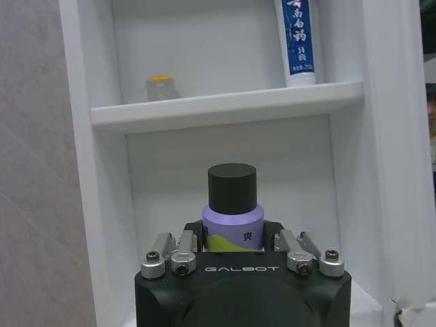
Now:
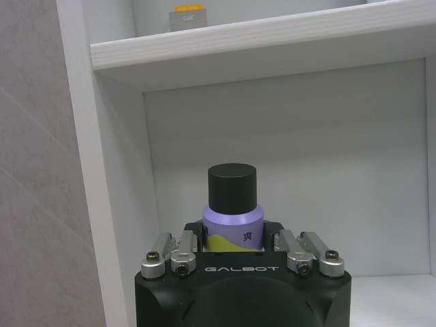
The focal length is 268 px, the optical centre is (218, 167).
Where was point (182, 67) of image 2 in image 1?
[155, 122]
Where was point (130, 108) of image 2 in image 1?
[116, 148]
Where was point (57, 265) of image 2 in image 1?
[47, 276]
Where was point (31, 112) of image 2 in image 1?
[31, 148]
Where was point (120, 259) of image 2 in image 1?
[108, 261]
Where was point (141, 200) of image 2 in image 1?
[123, 218]
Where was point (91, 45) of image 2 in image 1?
[91, 109]
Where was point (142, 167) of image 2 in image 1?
[123, 193]
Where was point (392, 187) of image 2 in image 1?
[312, 205]
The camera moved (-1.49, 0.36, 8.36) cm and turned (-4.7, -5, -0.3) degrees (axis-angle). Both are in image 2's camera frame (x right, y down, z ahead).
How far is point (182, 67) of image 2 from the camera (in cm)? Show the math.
Same point in image 1: (155, 122)
Lens distortion: small
Without the rotation = (155, 122) rotated by (4.7, 5, 0.3) degrees = (179, 100)
Shift in y = 100 - 67 = 33 px
Pixels from centre = 100 - 167 = -67 px
Depth = (focal length * move down - pixels from centre * move ahead) / shift = (268 * 0.36 - (-67) * 8.36) / 33 = (96.48 - (-560.12)) / 33 = 656.6 / 33 = 19.9 cm
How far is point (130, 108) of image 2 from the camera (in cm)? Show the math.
Same point in image 1: (116, 148)
Lens distortion: small
Without the rotation = (116, 148) rotated by (4.7, 5, 0.3) degrees = (141, 126)
Shift in y = 126 - 108 = 18 px
Pixels from centre = 126 - 167 = -41 px
Depth = (focal length * move down - pixels from centre * move ahead) / shift = (268 * 0.36 - (-41) * 8.36) / 18 = (96.48 - (-342.76)) / 18 = 439.24 / 18 = 24.4 cm
